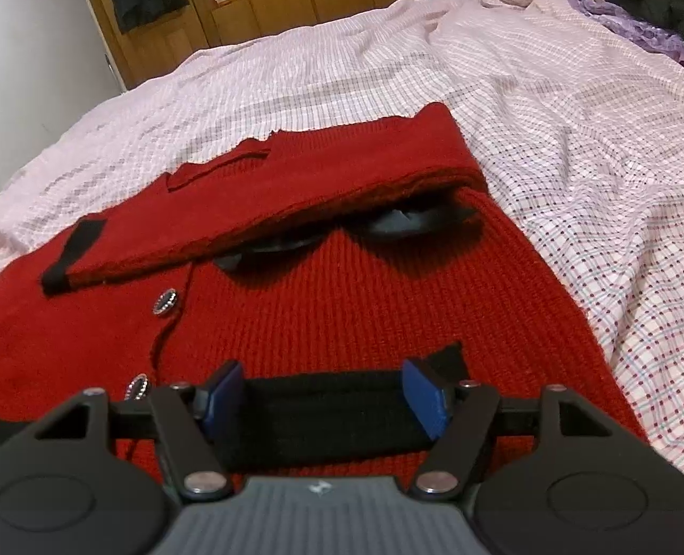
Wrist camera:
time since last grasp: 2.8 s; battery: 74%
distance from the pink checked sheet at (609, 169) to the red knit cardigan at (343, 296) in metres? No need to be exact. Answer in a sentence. The pink checked sheet at (609, 169) and the red knit cardigan at (343, 296) sit about 0.24 m from each other.
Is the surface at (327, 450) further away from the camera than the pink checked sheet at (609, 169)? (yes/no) No.
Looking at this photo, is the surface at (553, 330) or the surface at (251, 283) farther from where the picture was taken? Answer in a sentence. Out of the surface at (553, 330) and the surface at (251, 283), the one further from the camera is the surface at (251, 283).
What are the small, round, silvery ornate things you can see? They are decorative buttons.
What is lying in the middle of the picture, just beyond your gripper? It is a red knit cardigan with black trim.
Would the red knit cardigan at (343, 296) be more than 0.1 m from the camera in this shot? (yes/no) Yes.
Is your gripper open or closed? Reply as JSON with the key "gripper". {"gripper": "open"}
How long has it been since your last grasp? It has been 2.8 s since my last grasp.
